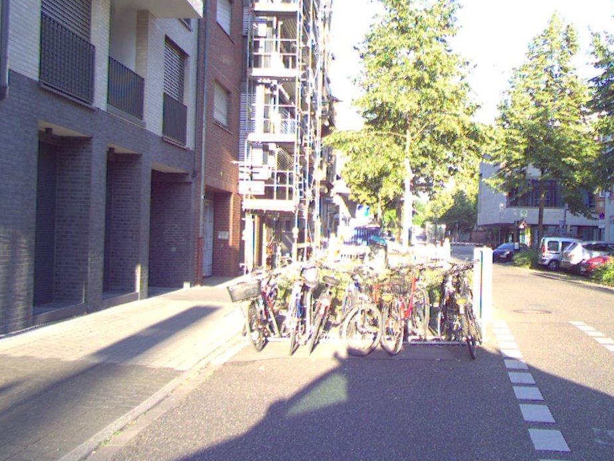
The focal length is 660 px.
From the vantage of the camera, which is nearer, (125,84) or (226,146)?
(125,84)

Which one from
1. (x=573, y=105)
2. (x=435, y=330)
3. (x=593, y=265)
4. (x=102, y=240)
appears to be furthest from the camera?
(x=573, y=105)

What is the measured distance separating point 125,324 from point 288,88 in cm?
1467

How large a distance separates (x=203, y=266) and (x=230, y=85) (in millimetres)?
5859

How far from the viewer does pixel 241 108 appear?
21773mm

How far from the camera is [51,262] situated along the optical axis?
11275 millimetres

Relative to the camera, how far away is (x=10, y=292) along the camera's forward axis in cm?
897

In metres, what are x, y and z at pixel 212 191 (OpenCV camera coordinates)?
(-3.05, -1.23, 21.45)

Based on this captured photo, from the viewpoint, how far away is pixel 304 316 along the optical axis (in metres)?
9.27

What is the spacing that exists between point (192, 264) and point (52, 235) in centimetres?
601

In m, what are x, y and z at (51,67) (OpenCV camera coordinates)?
(-3.78, -2.32, 9.98)

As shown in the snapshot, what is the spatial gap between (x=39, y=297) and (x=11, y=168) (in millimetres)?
2713

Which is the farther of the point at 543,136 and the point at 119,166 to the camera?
the point at 543,136

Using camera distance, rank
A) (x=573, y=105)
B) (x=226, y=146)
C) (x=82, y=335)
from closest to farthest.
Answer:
(x=82, y=335)
(x=226, y=146)
(x=573, y=105)

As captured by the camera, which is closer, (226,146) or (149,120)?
(149,120)

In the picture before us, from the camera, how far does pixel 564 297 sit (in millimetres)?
16084

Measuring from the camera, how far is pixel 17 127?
904cm

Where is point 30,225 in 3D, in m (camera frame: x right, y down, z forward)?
(-4.36, -0.07, 10.66)

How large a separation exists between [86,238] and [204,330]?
3015 mm

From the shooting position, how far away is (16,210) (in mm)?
9048

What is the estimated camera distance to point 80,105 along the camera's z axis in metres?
10.8

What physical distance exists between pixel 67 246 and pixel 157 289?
4.59 m

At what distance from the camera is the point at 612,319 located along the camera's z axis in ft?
37.9
